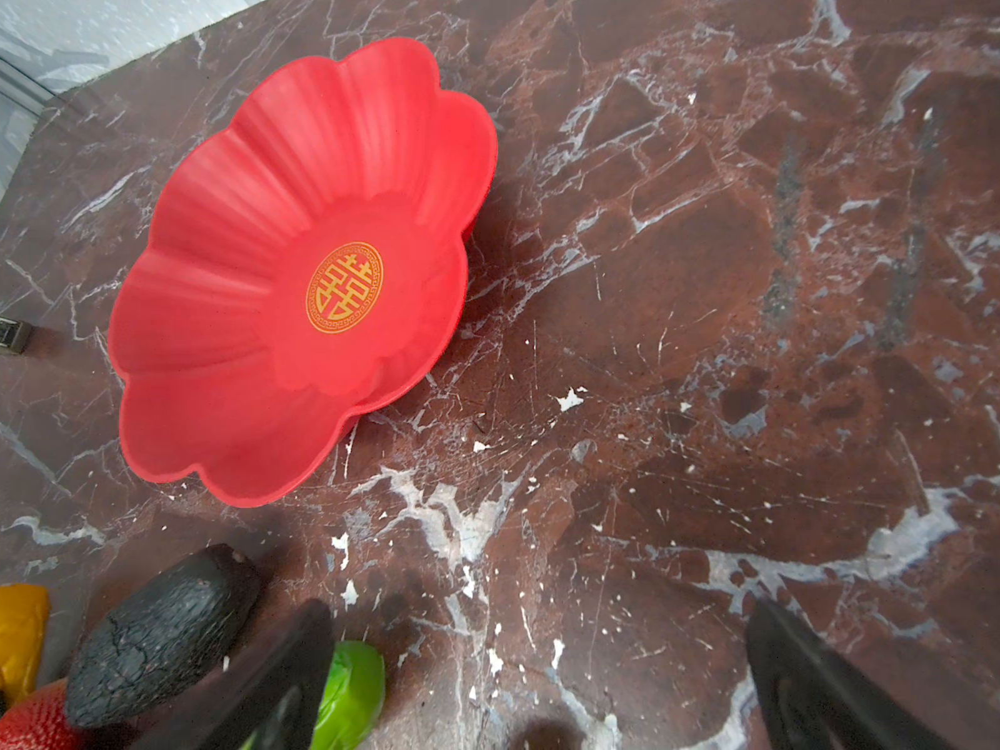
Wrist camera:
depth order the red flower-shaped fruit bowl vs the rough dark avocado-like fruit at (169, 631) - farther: the red flower-shaped fruit bowl
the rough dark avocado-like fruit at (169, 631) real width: 48 millimeters
